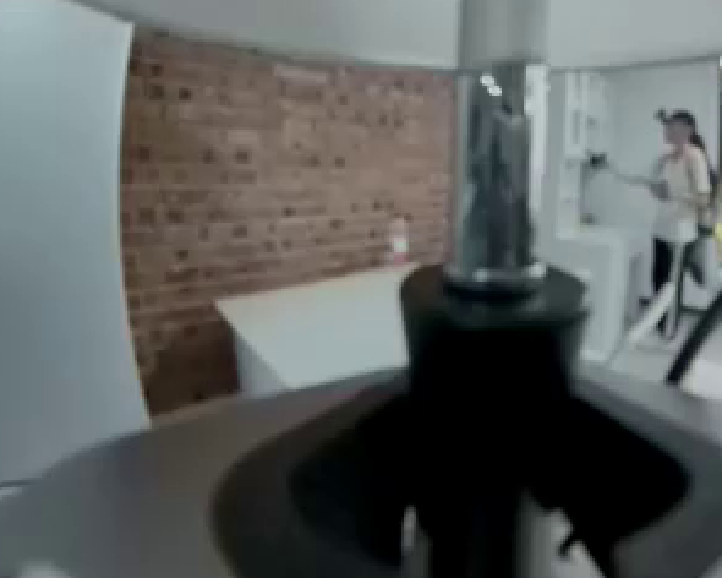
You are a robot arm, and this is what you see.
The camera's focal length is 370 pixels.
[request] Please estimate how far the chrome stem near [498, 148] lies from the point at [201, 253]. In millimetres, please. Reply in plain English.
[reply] From the chrome stem near [498, 148] to the point at [201, 253] it is 1215 millimetres.
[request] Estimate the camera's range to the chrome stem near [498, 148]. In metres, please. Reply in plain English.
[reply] From the lens, the chrome stem near [498, 148] is about 0.061 metres away.
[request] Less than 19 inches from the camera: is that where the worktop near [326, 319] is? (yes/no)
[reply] No
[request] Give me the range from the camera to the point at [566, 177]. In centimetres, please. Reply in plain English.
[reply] Measured from the camera, the point at [566, 177] is 187.9 centimetres away.
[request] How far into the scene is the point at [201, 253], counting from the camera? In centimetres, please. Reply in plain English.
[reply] The depth of the point at [201, 253] is 116.1 centimetres.
